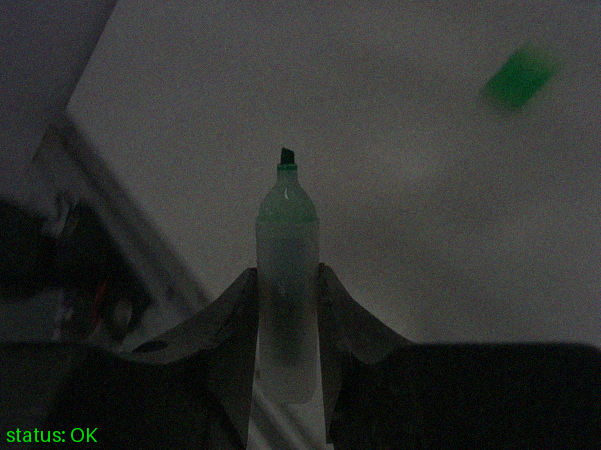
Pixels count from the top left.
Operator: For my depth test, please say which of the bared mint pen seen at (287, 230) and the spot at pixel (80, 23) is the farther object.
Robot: the spot at pixel (80, 23)
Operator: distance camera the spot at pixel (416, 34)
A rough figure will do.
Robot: 28 cm
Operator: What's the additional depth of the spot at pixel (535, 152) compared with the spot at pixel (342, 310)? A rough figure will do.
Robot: 12 cm
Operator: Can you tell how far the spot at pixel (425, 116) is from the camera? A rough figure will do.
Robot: 26 cm
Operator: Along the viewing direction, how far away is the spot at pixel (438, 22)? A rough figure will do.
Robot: 27 cm
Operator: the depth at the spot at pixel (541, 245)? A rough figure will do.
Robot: 21 cm
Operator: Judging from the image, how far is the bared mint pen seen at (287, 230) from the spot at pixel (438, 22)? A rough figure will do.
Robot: 23 cm
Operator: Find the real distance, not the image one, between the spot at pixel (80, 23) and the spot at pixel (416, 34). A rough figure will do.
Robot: 51 cm
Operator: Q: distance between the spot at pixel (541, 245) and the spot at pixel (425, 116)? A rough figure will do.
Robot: 11 cm
